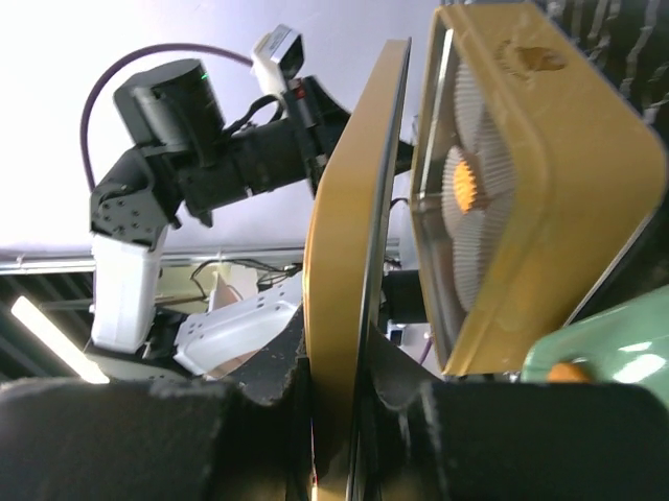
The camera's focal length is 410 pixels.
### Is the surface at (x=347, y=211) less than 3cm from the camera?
No

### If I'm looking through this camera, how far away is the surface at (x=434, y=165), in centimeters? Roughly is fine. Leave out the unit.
36

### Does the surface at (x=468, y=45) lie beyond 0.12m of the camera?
Yes

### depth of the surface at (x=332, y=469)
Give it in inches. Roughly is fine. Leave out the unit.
4

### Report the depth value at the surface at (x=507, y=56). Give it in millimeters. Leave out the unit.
202

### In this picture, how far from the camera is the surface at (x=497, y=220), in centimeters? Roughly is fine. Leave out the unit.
25

